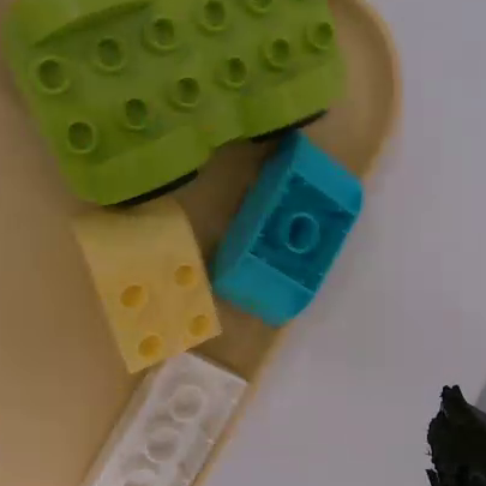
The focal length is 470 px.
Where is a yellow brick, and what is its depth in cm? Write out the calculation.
Pixel: (141, 249)
Edge pixels: (100, 296), (200, 259)
Size in pixels = sqrt((200 - 100)**2 + (296 - 259)**2) = 107 px
Actual size ~ 3.1 cm
Depth = focal length * actual size / size in pixels = 470 * 3.1 / 107 = 13.6 cm
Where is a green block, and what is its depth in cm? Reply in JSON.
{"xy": [147, 65], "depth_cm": 12.7}
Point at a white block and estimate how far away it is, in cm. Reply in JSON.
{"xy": [157, 449], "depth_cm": 15.7}
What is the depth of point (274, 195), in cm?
14.6
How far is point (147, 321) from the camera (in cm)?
13.8
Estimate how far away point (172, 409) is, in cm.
15.7
